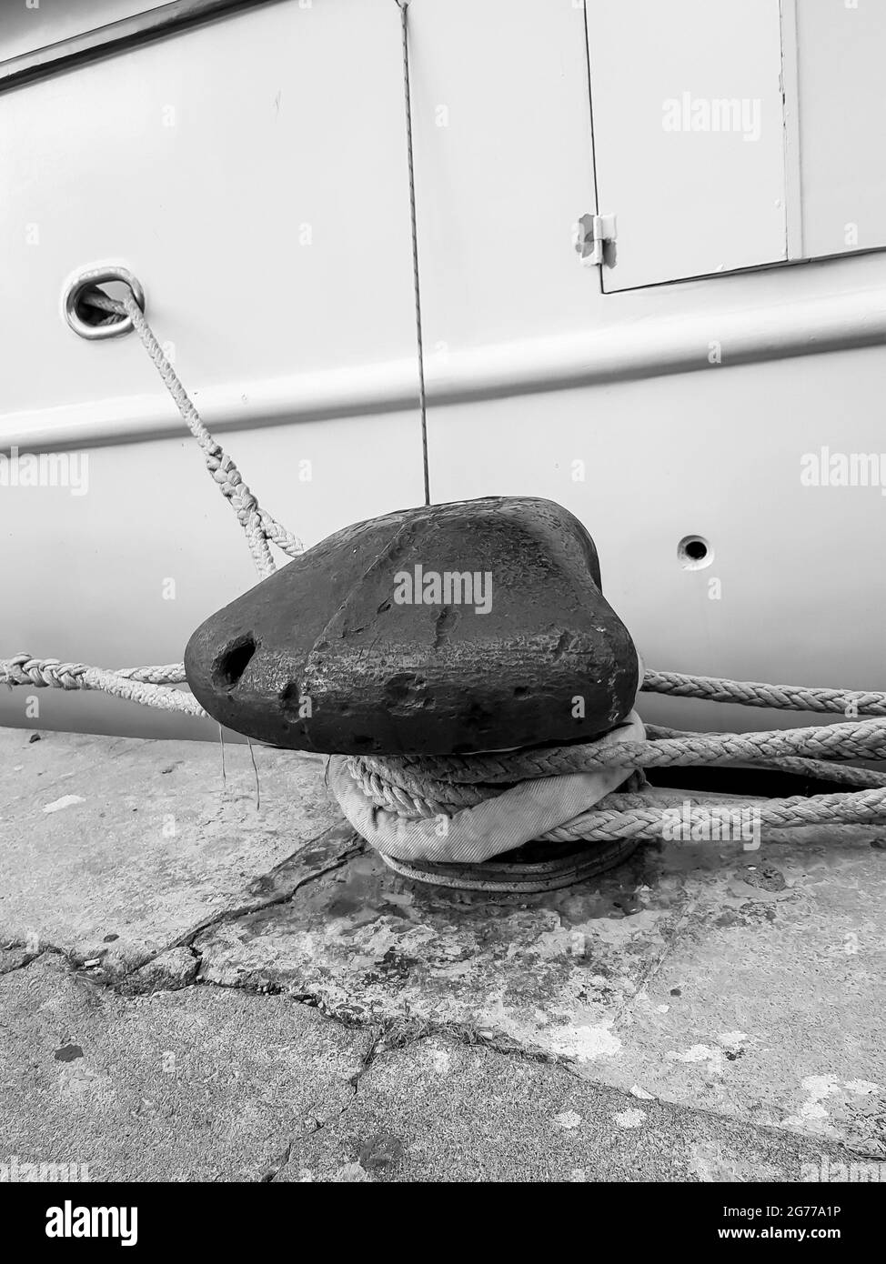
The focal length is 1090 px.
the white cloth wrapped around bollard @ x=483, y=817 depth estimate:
131 cm
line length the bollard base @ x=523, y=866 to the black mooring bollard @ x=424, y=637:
37 cm
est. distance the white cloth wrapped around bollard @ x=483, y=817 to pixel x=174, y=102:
135 cm
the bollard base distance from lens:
134 cm
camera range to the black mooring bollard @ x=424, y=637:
112 cm
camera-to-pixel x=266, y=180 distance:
181 cm
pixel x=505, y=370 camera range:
169 cm
